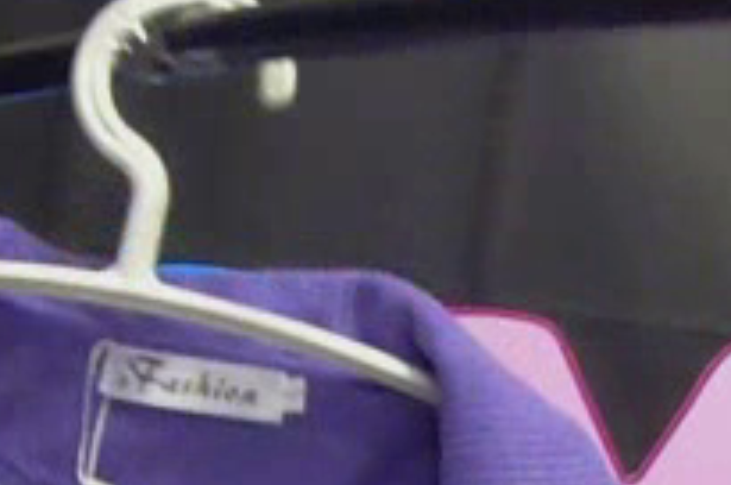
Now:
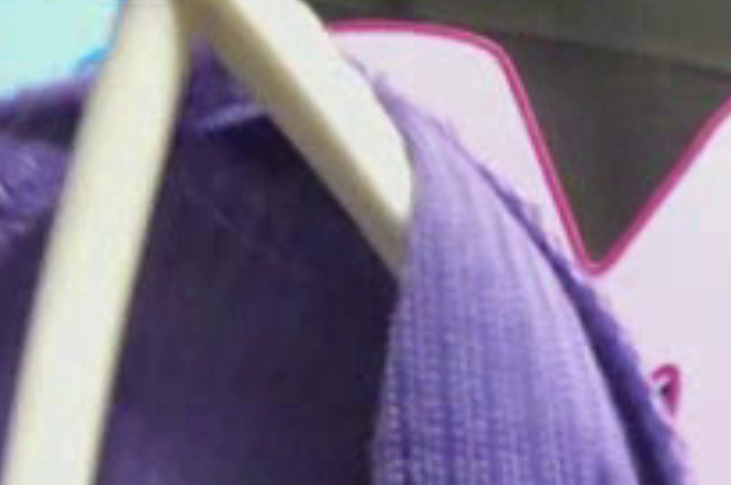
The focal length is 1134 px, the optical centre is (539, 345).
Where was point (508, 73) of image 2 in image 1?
[560, 342]
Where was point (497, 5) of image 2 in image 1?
[547, 290]
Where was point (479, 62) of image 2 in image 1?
[540, 335]
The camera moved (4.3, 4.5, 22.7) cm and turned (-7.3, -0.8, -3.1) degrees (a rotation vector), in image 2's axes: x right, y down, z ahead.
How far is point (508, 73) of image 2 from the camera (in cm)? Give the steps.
In image 1: (560, 342)
Lens distortion: too large to triangulate
Depth by eye ≈ 54.2 cm
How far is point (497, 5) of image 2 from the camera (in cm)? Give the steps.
In image 1: (547, 290)
Lens distortion: too large to triangulate
Depth by eye ≈ 54.2 cm
